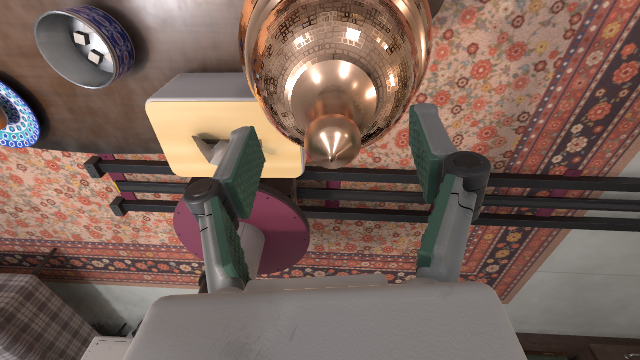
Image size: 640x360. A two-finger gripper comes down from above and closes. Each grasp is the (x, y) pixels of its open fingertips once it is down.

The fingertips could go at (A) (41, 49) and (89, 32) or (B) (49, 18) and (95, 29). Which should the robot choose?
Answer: A

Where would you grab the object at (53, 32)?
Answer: [[109, 57], [140, 78]]

